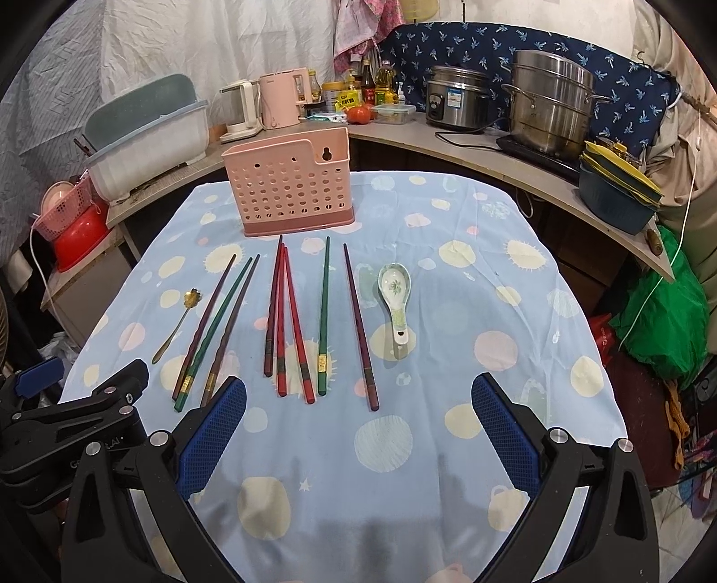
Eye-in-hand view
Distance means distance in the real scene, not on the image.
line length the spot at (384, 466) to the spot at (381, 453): 1.1 cm.
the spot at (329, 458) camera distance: 19.5 cm.
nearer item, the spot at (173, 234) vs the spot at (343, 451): The spot at (343, 451).
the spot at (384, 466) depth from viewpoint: 18.8 cm.
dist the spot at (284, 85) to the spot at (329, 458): 108.8 cm.
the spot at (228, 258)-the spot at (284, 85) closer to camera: The spot at (228, 258).
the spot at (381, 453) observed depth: 19.6 cm.
